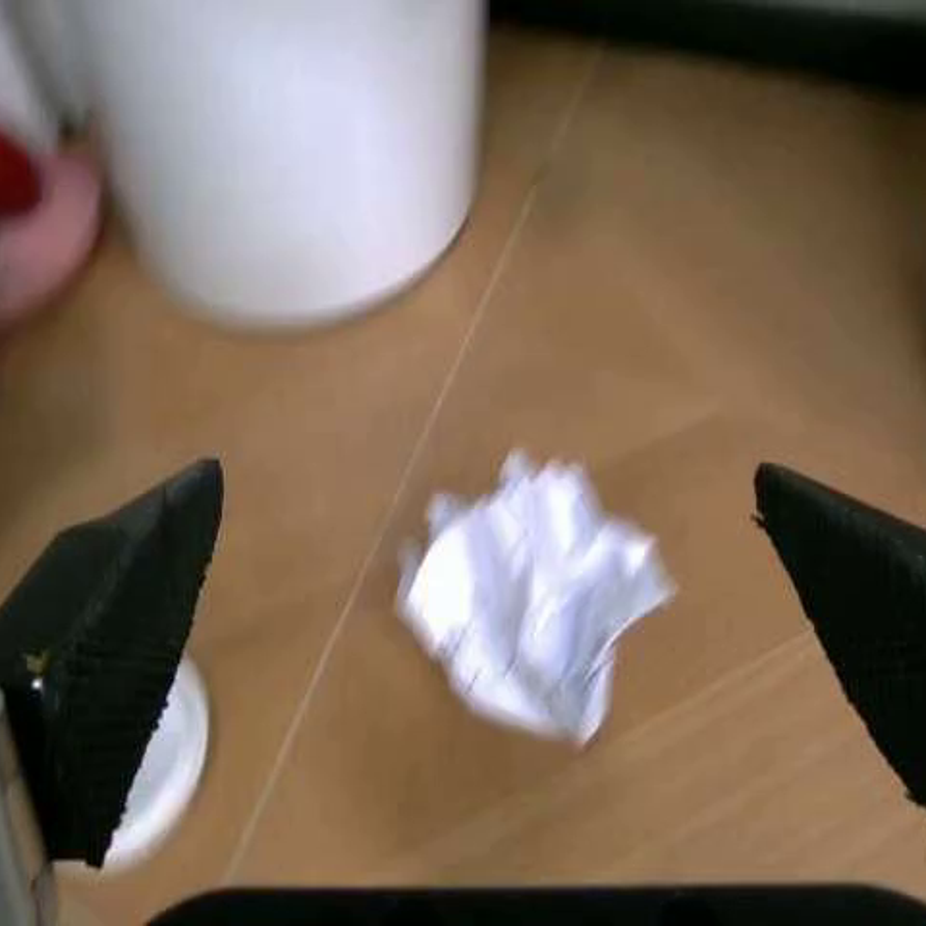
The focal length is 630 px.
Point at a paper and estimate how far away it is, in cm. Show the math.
Pixel: (531, 589)
Opposite edges: (427, 534), (619, 639)
Size in the image = sqrt((619 - 427)**2 + (639 - 534)**2) = 219 px
Physical size ~ 11.7 cm
Distance = focal length * physical size / size in the image = 630 * 11.7 / 219 = 33.7 cm
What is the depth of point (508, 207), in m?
0.63
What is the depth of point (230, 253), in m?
0.51
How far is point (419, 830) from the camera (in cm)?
34.8
